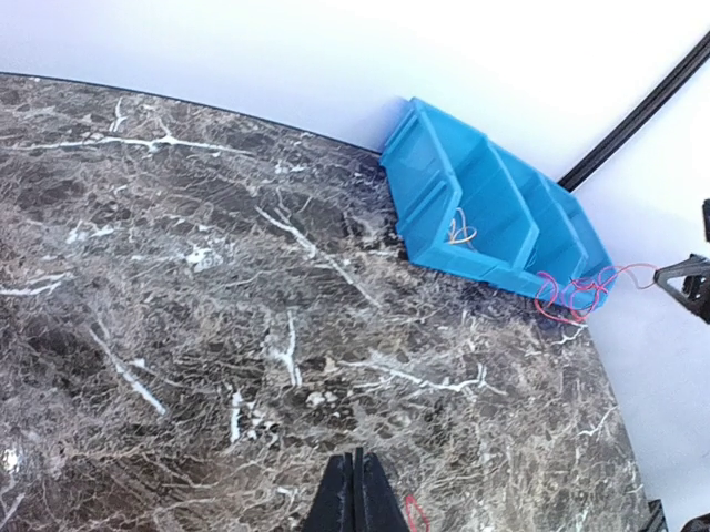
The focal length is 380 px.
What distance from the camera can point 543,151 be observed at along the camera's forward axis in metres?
0.689

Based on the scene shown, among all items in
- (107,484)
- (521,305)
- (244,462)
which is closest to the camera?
(107,484)

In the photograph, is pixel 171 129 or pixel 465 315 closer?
pixel 171 129

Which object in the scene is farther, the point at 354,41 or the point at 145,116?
the point at 354,41

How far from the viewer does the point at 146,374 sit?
24.4cm

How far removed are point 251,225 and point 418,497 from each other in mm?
304

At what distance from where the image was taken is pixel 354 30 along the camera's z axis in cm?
42.8

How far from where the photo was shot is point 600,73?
0.530m

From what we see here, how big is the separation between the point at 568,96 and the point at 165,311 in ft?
2.360

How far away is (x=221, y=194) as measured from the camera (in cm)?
37.7

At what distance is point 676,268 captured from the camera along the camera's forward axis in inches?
13.11

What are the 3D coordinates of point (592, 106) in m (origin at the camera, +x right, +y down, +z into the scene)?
(0.489, -0.318, 0.597)

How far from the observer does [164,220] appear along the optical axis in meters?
0.325

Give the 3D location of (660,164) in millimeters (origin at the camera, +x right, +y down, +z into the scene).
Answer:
(658, -216, 586)

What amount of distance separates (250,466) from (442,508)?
0.181 metres

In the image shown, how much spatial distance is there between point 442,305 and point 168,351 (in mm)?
315

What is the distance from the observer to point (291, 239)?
0.389 meters
